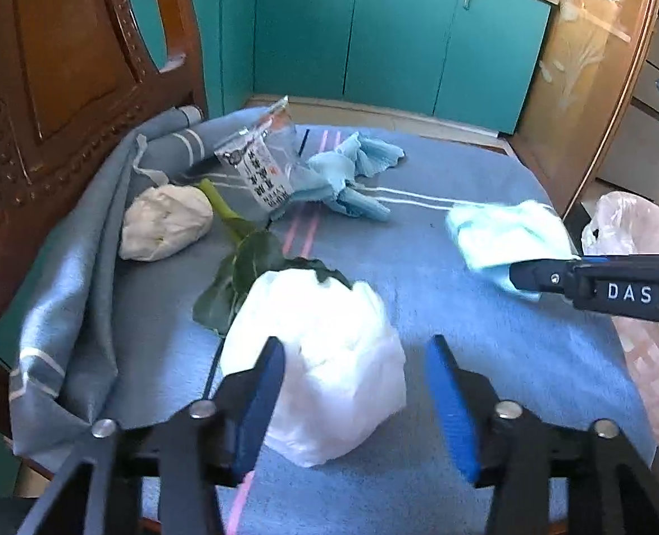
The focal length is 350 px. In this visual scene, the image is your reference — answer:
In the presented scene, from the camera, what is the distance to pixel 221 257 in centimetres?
23.8

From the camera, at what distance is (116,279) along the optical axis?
21.6 centimetres

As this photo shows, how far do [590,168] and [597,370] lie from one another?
1.02 m

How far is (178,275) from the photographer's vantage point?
224 millimetres

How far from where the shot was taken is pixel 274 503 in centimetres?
13.0

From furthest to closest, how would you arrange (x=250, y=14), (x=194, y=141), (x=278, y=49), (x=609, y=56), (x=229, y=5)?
(x=278, y=49), (x=250, y=14), (x=229, y=5), (x=609, y=56), (x=194, y=141)

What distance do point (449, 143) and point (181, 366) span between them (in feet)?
1.13

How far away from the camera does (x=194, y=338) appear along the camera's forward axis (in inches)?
7.54

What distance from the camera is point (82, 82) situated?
18.0cm

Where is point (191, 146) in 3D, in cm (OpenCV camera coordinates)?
(-12.0, -10.3, 26.9)

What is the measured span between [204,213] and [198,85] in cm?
21.8

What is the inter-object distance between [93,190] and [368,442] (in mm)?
224

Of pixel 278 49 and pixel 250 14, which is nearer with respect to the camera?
pixel 250 14

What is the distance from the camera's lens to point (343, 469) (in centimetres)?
14.5

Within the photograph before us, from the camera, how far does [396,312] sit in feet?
0.70

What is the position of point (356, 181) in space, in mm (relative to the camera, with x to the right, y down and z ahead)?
(24, -79, 310)

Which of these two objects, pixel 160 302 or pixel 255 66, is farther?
pixel 255 66

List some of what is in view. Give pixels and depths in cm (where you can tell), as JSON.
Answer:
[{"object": "white paper wad", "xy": [166, 222], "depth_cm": 21.6}, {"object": "crumpled blue cloth", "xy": [336, 171], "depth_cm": 26.3}, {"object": "mask", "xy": [501, 237], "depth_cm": 19.6}, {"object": "green leafy stem", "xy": [243, 262], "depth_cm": 17.8}, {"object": "blue striped cloth", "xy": [480, 345], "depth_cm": 19.6}, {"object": "clear printed wrapper", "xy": [261, 167]}]
